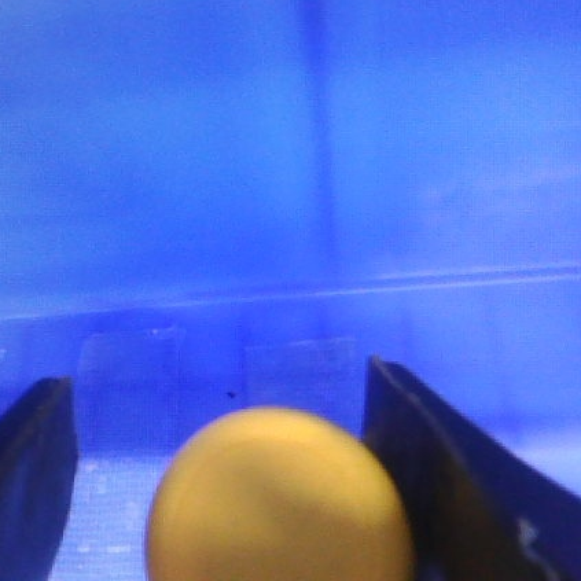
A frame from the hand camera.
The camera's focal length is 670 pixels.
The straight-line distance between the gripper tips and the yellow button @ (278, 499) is 2 cm.
